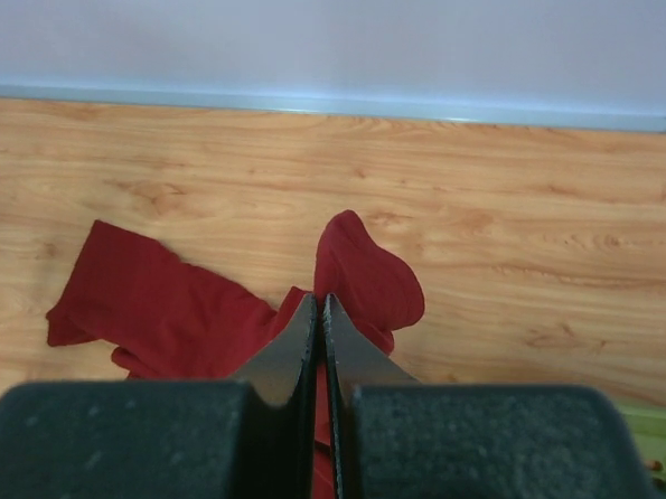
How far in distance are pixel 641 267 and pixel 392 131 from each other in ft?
1.130

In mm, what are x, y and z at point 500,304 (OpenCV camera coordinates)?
(196, 65, 509)

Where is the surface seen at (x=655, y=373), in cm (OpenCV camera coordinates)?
(34.8, 13.4, 47.0)

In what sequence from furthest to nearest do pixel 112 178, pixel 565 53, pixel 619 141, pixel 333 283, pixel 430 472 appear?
pixel 112 178 → pixel 619 141 → pixel 565 53 → pixel 333 283 → pixel 430 472

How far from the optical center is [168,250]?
57.3 cm

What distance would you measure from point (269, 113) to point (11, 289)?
43.2 centimetres

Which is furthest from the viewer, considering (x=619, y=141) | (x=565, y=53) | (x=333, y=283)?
(x=619, y=141)

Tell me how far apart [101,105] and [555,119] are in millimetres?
665

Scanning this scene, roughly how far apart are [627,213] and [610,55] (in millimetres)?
185

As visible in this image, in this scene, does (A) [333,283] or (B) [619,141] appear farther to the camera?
(B) [619,141]

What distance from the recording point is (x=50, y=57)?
2.027 feet

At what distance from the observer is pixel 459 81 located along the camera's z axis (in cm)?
56.0

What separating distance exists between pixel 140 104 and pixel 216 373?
428 millimetres

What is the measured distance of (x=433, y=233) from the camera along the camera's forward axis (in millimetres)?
543

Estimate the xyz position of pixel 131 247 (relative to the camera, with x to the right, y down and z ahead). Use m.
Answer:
(-0.271, -0.002, 0.576)

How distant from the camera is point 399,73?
0.559m

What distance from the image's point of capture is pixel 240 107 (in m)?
0.632

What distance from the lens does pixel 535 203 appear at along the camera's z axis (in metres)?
0.542

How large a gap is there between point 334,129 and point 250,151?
0.400 ft

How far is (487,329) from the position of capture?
502mm

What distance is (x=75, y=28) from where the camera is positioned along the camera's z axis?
1.815 feet

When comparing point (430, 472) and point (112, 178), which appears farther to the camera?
point (112, 178)
